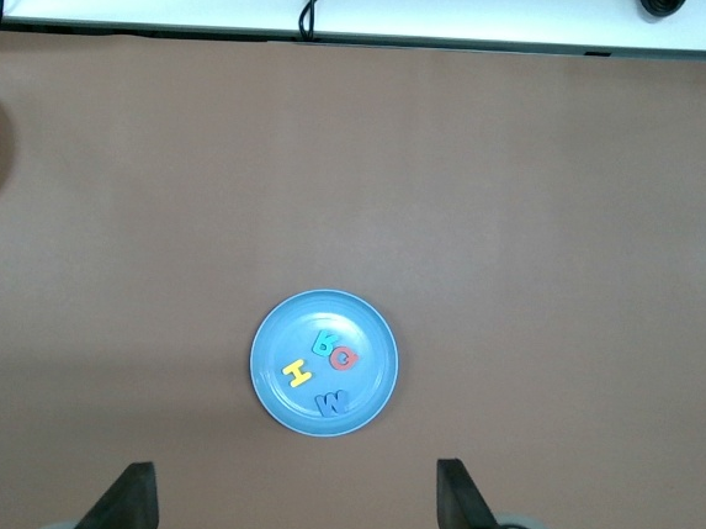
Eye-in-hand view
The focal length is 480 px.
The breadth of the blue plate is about 0.196 meters.
